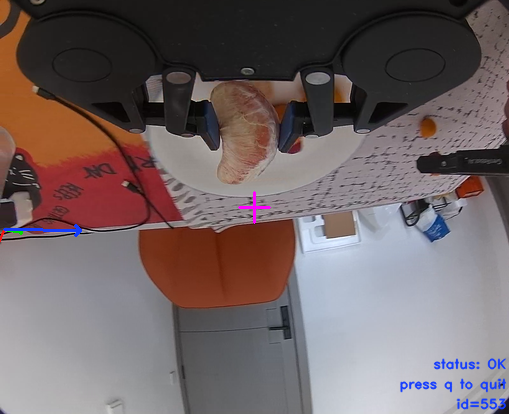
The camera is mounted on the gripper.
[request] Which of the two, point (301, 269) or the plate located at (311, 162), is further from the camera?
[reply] point (301, 269)
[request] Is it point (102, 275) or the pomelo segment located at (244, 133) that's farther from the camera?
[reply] point (102, 275)
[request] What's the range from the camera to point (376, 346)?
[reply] approx. 130.1 centimetres
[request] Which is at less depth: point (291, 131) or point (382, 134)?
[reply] point (291, 131)
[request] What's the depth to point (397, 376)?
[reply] approx. 115.1 centimetres
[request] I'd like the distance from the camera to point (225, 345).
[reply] approx. 139.8 centimetres
